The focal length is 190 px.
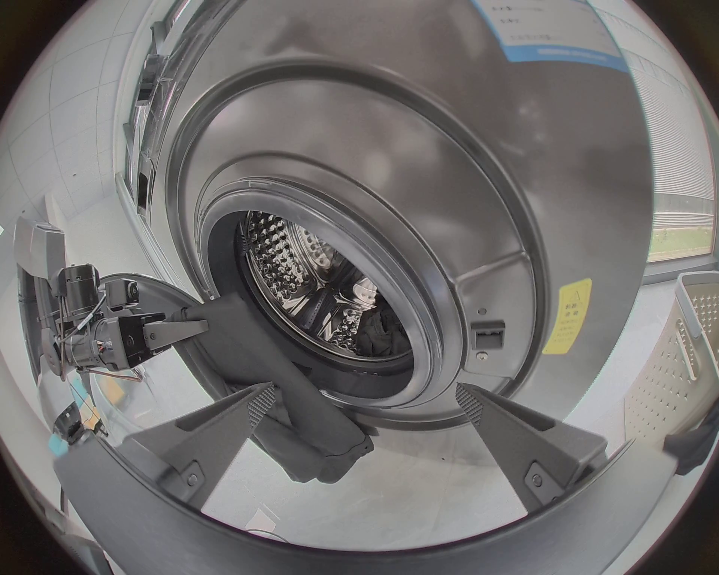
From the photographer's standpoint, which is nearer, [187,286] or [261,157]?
[261,157]

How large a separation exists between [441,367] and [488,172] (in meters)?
0.142

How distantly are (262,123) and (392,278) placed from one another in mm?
124

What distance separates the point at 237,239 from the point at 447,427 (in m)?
0.377

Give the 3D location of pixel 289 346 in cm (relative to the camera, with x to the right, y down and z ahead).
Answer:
(-13.5, 11.2, 34.8)

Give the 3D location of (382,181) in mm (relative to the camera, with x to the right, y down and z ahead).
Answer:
(11, -51, 87)

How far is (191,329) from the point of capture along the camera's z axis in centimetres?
17.5

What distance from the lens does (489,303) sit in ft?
0.323

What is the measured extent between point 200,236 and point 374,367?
31.3 cm

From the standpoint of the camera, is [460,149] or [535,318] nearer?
[460,149]

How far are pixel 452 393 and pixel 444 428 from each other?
85 millimetres

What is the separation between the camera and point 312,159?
93 millimetres

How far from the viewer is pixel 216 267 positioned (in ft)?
0.749

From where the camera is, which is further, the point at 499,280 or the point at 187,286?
the point at 187,286

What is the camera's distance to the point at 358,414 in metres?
0.321

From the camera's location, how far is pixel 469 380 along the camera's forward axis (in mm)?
148

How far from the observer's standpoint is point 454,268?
0.321ft

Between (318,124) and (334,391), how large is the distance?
32.8 cm

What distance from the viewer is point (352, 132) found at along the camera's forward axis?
7.6 centimetres

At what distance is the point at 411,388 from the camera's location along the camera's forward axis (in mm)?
181

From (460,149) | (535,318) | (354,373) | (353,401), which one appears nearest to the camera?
(460,149)

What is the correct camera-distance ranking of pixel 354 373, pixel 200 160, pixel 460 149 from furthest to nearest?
pixel 354 373
pixel 200 160
pixel 460 149

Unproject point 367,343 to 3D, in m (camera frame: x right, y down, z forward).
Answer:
(0.012, 0.106, 0.362)
